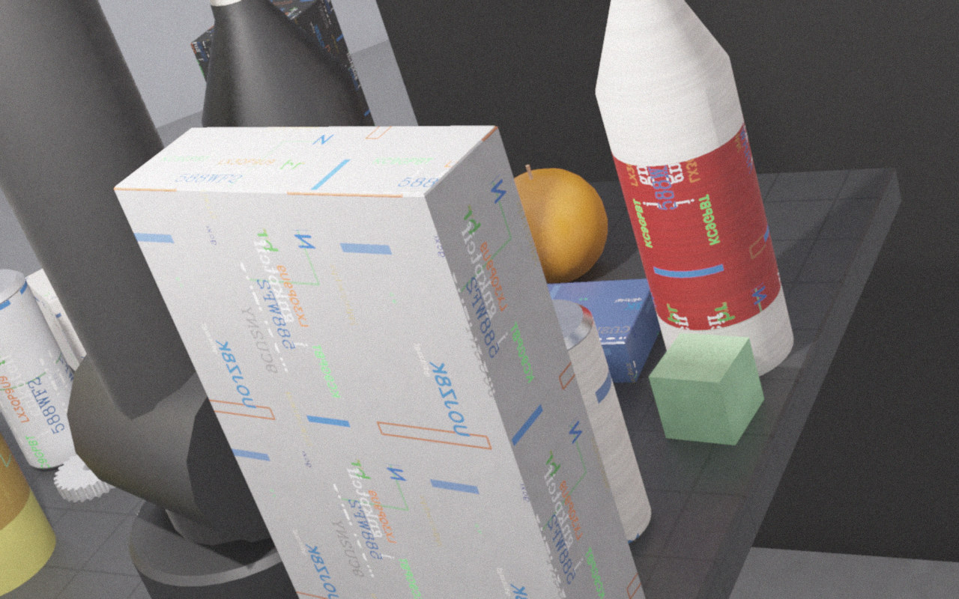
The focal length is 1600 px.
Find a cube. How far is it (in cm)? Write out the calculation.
Position in the image: (707, 388)
Edge pixels: (703, 441), (709, 334)
Span in the image = √((709 - 703)² + (441 - 334)²) = 107 px
True span ≈ 6.1 cm
Distance from the camera = focal length · true span / span in the image = 1600 · 6.1 / 107 = 91.2 cm
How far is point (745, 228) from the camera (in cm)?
90.5
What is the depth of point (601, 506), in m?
0.746
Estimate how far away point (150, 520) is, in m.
0.937
